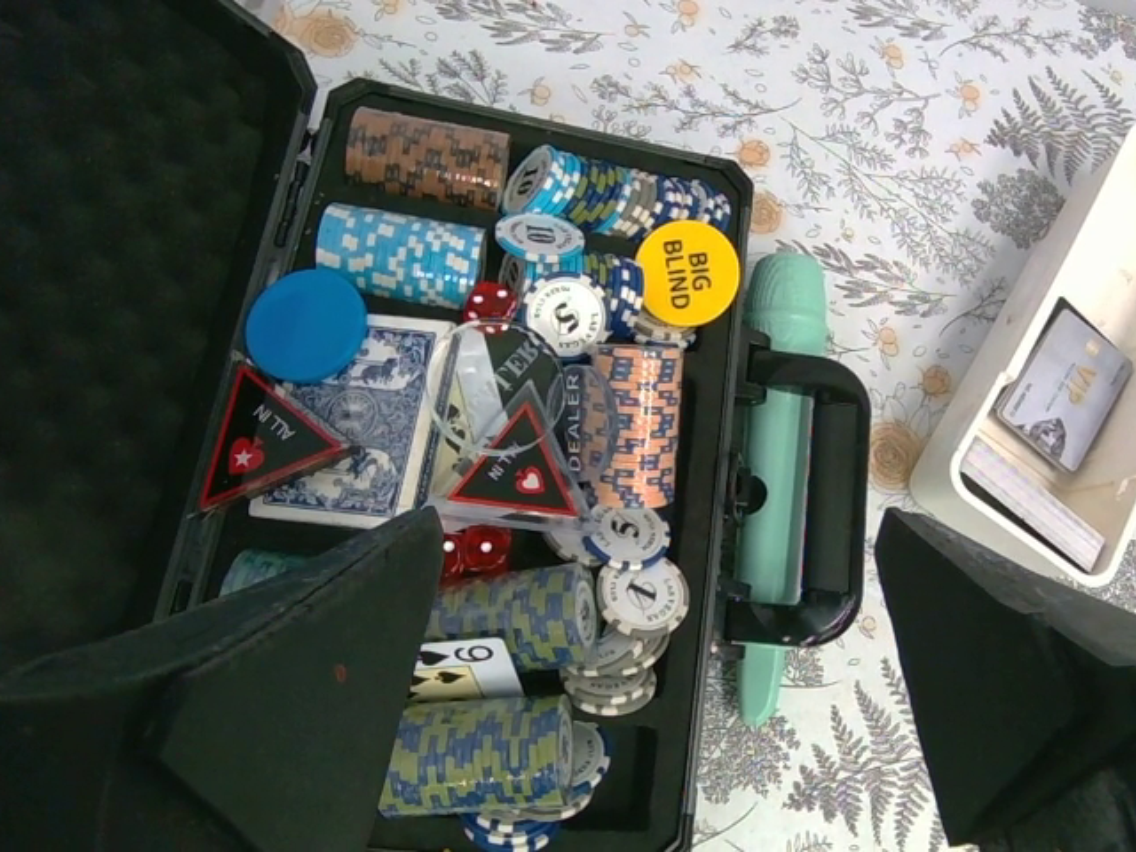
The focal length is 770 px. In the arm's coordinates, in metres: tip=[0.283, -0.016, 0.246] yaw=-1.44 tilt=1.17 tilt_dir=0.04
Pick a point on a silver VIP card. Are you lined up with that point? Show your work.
Silver VIP card: pixel (1057, 400)
Spot straight below the gripper: (585, 594)
Offset right in the image: about 0.272 m
Offset up in the image: about 0.119 m
Image right, in the arm's axes = (cos(yaw), sin(yaw)) = (cos(-1.44), sin(-1.44)) = (0.130, -0.991)
Image up, in the arm's axes = (-sin(yaw), cos(yaw)) = (0.991, 0.130)
Move = offset right * image right + offset up * image up = 0.272 * (0.130, -0.991) + 0.119 * (0.991, 0.130) = (0.153, -0.254) m
Target = tip + move = (0.283, -0.016) + (0.153, -0.254) = (0.436, -0.270) m
Length of the move = sqrt(0.153^2 + (-0.254)^2) = 0.297 m
Lined up (within 0.02 m)? 0.297 >= 0.02, so no
